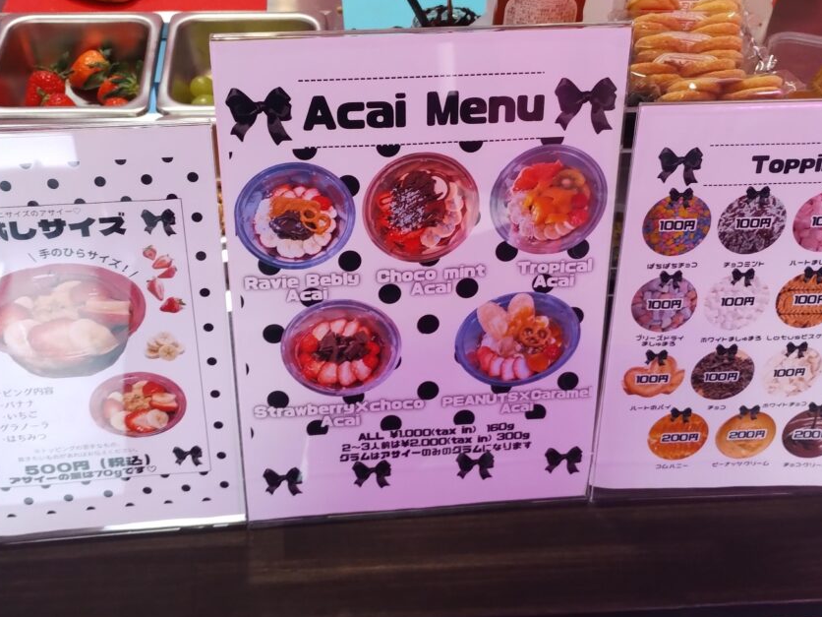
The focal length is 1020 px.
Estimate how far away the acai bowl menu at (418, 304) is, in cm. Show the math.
Edge pixels: (418, 30), (418, 508)
Physical size ~ 26.5 cm
Size in the image = 508 - 30 = 478 px
Depth = focal length * physical size / size in the image = 1020 * 26.5 / 478 = 56.5 cm
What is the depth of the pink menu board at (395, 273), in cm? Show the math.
Edge pixels: (420, 31), (420, 510)
Physical size ~ 26.5 cm
Size in the image = 510 - 31 = 479 px
Depth = focal length * physical size / size in the image = 1020 * 26.5 / 479 = 56.4 cm
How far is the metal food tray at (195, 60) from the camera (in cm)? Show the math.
Edge pixels: (167, 29), (322, 29)
Physical size ~ 15.2 cm
Size in the image = 322 - 167 = 155 px
Depth = focal length * physical size / size in the image = 1020 * 15.2 / 155 = 100.0 cm
